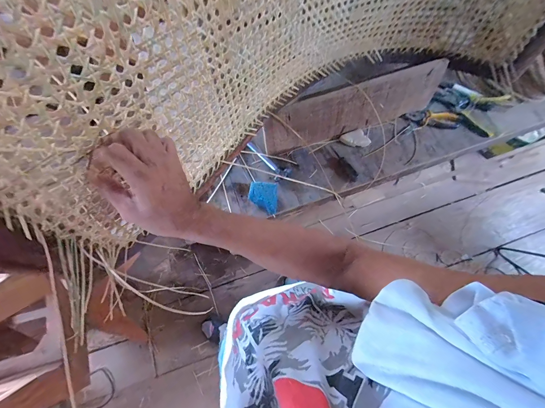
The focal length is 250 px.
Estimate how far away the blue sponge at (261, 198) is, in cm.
69.8
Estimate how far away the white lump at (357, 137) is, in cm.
75.2
